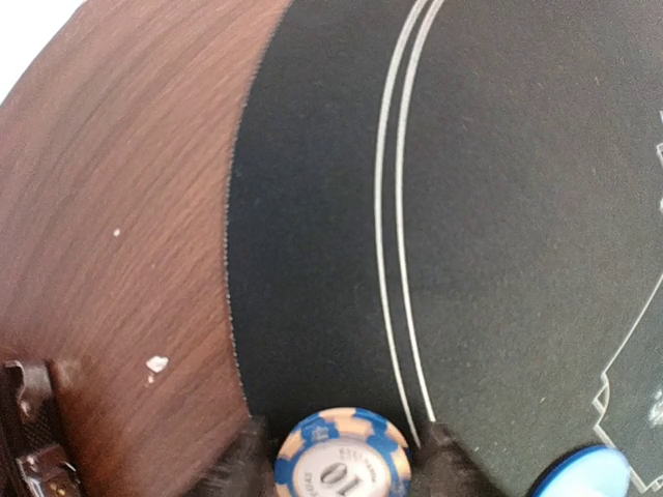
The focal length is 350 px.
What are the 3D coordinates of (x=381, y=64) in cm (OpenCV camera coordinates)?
(1.4, -6.7, 10.7)

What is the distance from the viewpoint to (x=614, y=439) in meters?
0.09

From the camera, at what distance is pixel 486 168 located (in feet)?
0.34

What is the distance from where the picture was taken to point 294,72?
4.22 inches

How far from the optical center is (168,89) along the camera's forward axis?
0.11 meters

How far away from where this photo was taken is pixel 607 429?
93 millimetres

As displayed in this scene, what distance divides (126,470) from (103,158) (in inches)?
4.69

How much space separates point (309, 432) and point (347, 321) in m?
0.03

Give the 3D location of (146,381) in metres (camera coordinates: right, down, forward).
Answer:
(-0.066, 0.042, 0.101)

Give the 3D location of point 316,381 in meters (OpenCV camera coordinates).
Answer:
(-0.007, 0.036, 0.098)

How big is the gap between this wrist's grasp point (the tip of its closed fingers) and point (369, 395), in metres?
0.01

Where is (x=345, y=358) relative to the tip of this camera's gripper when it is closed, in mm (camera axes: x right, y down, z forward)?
(0, -24, 5)

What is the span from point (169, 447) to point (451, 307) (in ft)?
0.34

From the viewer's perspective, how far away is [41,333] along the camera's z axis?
104 millimetres

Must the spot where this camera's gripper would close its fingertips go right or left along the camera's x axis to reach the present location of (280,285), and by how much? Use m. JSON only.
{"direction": "left", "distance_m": 0.019}

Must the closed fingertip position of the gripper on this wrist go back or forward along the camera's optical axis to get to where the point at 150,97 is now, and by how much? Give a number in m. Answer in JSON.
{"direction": "forward", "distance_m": 0.018}

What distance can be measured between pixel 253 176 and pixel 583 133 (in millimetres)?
120

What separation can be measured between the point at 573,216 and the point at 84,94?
200 millimetres

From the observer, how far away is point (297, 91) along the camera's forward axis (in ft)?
0.35

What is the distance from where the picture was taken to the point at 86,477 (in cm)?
9.8

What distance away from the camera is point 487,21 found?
0.11 metres
